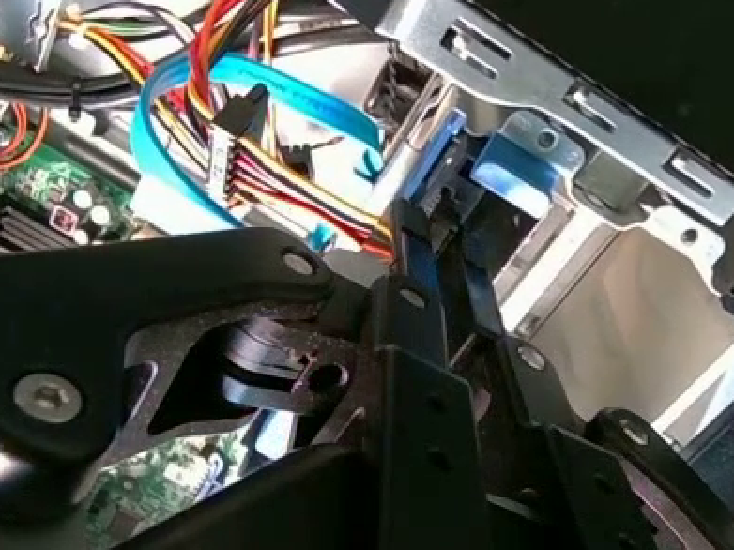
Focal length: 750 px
closer one? pixel (x=481, y=213) / pixel (x=171, y=30)
Format: JSON
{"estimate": "pixel (x=481, y=213)"}
Report the depth value at pixel (x=184, y=27). (in m) Format: JSON
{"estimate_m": 0.270}
If I'm looking through this camera, how far away is pixel (x=124, y=32) in m? Format: JSON
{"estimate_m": 0.283}
I'd like to know the distance between pixel (x=614, y=254) and pixel (x=124, y=32). (in m) Format: JSON
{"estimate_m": 0.208}
Between pixel (x=605, y=201) and pixel (x=614, y=254), which is nearer the lens? Format: JSON
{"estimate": "pixel (x=605, y=201)"}
What's the distance to pixel (x=44, y=89) from the camera position in m? Format: JSON
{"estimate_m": 0.256}
How far apart are pixel (x=171, y=30) and pixel (x=184, y=27) in real space, point to point in m? Format: JSON
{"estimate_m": 0.005}
